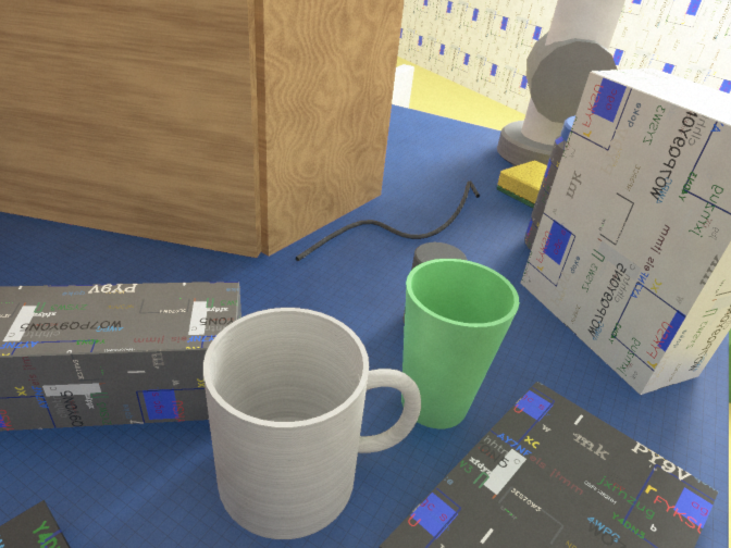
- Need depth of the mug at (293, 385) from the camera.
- 0.35 meters.
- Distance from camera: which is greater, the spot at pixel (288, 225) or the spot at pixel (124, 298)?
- The spot at pixel (288, 225).
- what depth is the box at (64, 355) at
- 0.31 meters.
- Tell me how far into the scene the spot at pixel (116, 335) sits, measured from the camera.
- 0.33 meters.
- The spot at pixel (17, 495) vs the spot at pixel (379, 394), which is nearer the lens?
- The spot at pixel (17, 495).
